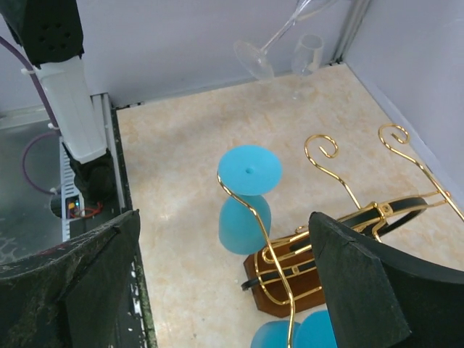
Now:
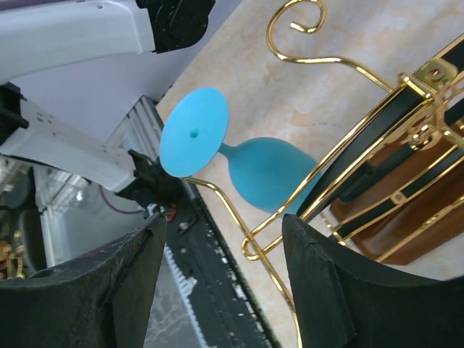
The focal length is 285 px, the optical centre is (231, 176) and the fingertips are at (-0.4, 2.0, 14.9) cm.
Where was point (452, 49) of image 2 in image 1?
[393, 202]
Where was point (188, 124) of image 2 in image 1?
[244, 163]
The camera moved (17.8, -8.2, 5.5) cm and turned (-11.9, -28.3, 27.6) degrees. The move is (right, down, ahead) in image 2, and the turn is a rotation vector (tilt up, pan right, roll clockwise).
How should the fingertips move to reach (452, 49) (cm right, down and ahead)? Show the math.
Same point in image 1: (393, 202)
Lens distortion: small
Without the rotation = (393, 202) rotated by (11.9, 28.3, -27.6) degrees = (663, -42)
Parallax in x = 663 - 452 = 211 px
Pixels from centre = 663 - 231 = 432 px
Depth = (focal length * move right - pixels from centre * move ahead) / parallax = (285 * 17.8 - 432 * 5.5) / 211 = (5073 - 2376) / 211 = 2697 / 211 = 12.8 cm
Right of the camera = (x - centre x) * depth / focal length = (452 - 231) * 12.8 / 285 = 9.9 cm
Down from the camera = (y - centre y) * depth / focal length = (49 - 176) * 12.8 / 285 = -5.7 cm
Offset = (right, down, depth) - fingertips = (9.9, -5.7, 12.8) - (-0.4, 2.0, 14.9) = (10.3, -7.7, -2.1) cm
Would the fingertips close on that exact spot? no
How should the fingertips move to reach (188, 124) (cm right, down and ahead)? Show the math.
Same point in image 1: (244, 163)
Lens distortion: small
Without the rotation = (244, 163) rotated by (11.9, 28.3, -27.6) degrees = (373, 53)
Parallax in x = 373 - 188 = 185 px
Pixels from centre = 373 - 231 = 142 px
Depth = (focal length * move right - pixels from centre * move ahead) / parallax = (285 * 17.8 - 142 * 5.5) / 185 = (5073 - 781) / 185 = 4292 / 185 = 23.2 cm
Right of the camera = (x - centre x) * depth / focal length = (188 - 231) * 23.2 / 285 = -3.5 cm
Down from the camera = (y - centre y) * depth / focal length = (124 - 176) * 23.2 / 285 = -4.2 cm
Offset = (right, down, depth) - fingertips = (-3.5, -4.2, 23.2) - (-0.4, 2.0, 14.9) = (-3.1, -6.2, 8.3) cm
Would the fingertips close on that exact spot? no
